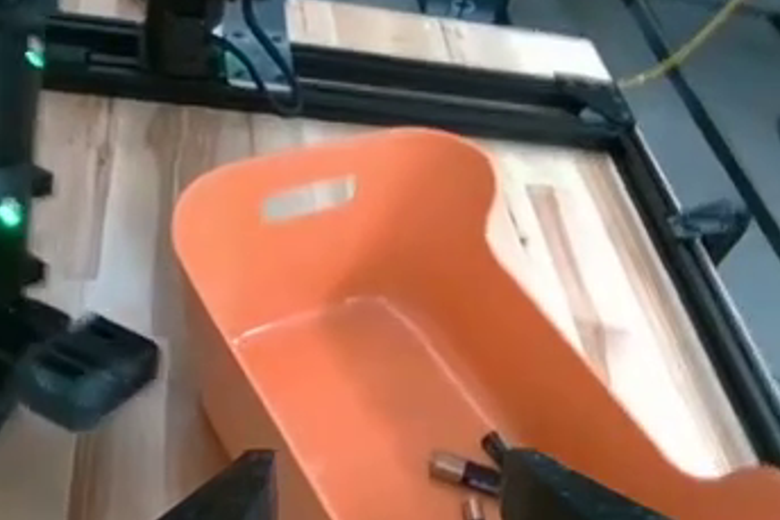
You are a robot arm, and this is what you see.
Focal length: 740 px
The along-axis distance from the fingertips to the orange bin at (379,348) works out to 0.32 m.
